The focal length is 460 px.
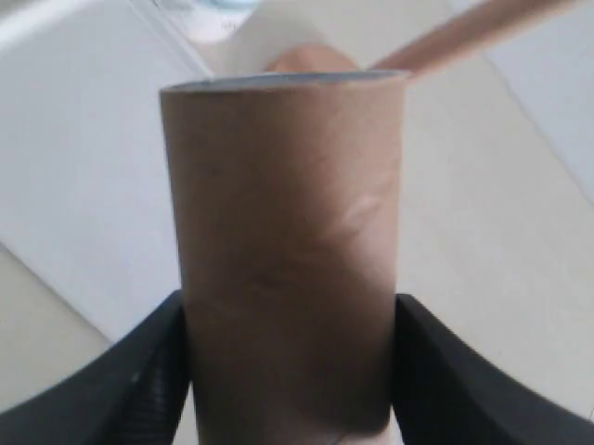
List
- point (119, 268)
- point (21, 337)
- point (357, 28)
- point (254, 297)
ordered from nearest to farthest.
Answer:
point (254, 297) → point (21, 337) → point (119, 268) → point (357, 28)

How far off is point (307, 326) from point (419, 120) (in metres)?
0.45

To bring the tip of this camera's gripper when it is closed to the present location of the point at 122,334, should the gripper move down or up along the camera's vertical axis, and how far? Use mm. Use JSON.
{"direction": "down", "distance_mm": 60}

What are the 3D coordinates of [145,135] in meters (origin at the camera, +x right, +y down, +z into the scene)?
(-0.116, -0.052, 0.354)

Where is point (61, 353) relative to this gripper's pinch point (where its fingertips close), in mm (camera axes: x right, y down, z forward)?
(-154, 68, 186)

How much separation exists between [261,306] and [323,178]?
0.03 meters

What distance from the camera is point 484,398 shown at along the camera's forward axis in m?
0.07

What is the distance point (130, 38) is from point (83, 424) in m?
0.35

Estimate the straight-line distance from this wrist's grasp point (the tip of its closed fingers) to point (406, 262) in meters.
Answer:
0.36

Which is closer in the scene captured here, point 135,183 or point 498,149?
point 135,183

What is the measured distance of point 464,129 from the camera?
1.776 feet

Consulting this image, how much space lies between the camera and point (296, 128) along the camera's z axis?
76mm

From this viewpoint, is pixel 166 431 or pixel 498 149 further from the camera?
pixel 498 149

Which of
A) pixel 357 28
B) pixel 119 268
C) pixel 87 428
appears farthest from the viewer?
pixel 357 28

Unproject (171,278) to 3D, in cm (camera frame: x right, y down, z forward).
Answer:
(-9.4, 5.7, 34.6)

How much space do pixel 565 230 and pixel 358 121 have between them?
0.63m

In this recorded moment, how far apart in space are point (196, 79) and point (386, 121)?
0.33m

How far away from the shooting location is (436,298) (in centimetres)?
47.6

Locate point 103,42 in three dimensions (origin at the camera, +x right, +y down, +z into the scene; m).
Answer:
(-0.146, -0.123, 0.351)

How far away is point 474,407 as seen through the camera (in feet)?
0.23

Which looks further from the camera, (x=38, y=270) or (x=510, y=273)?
(x=510, y=273)

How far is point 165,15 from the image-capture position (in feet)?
1.18

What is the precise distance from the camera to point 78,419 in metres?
0.06

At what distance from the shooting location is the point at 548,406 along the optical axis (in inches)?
2.76

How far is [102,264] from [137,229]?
0.03m

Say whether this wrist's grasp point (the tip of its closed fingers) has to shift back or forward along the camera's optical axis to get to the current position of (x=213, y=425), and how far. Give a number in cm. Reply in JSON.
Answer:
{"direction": "back", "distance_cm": 1.9}

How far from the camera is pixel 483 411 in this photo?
68 mm
